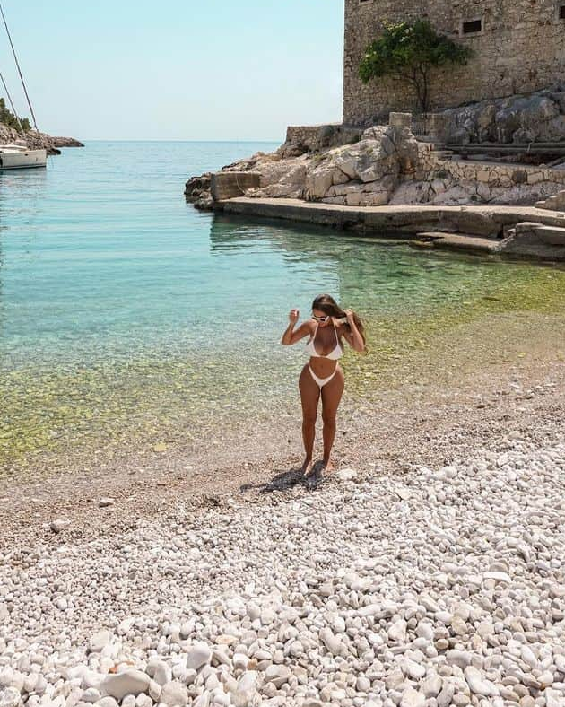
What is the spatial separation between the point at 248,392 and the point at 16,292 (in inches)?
302

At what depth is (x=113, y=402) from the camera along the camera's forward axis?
799cm

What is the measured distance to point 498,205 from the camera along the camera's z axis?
65.3 ft

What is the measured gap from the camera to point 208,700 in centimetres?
316

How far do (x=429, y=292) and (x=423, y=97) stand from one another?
59.3ft

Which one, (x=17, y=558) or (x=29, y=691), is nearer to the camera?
(x=29, y=691)

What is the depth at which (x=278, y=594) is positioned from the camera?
12.9 ft

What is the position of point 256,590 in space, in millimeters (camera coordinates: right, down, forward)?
(-143, 1259, 3989)

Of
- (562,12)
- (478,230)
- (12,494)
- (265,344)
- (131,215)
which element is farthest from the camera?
(131,215)

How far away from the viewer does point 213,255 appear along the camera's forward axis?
18739mm

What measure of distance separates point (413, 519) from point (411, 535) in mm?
250

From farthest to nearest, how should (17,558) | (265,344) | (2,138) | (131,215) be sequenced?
(2,138), (131,215), (265,344), (17,558)

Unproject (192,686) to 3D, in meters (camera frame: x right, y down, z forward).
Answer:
(-0.39, 1.43, 3.26)

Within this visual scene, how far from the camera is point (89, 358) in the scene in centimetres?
959

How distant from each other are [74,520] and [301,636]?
7.97ft

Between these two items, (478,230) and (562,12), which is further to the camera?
(562,12)

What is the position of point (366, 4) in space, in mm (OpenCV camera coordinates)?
(3769, -15643, 30090)

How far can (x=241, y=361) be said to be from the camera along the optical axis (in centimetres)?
951

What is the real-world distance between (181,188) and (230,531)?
43.9 metres

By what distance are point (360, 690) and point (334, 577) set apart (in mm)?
843

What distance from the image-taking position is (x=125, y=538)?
4861mm

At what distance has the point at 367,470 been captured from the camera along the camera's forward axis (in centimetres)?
589

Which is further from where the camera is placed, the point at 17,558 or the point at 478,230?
the point at 478,230
